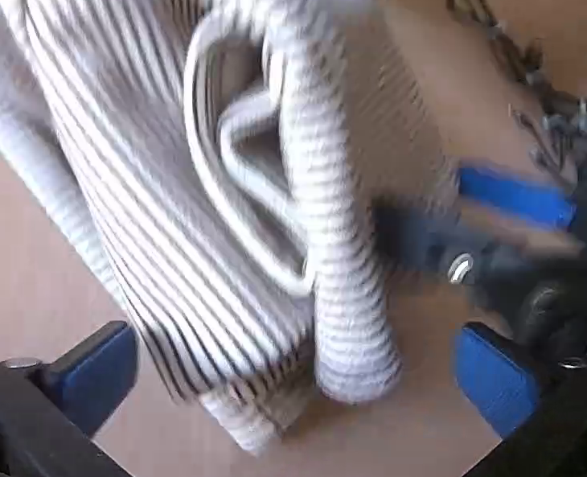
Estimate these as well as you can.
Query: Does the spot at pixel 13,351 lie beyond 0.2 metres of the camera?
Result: no
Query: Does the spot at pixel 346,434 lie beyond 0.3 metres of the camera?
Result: no
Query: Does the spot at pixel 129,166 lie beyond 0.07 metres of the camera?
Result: yes
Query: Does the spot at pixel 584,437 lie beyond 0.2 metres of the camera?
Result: no
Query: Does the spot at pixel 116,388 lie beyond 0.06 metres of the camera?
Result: yes
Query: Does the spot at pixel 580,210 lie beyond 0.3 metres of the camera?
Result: no
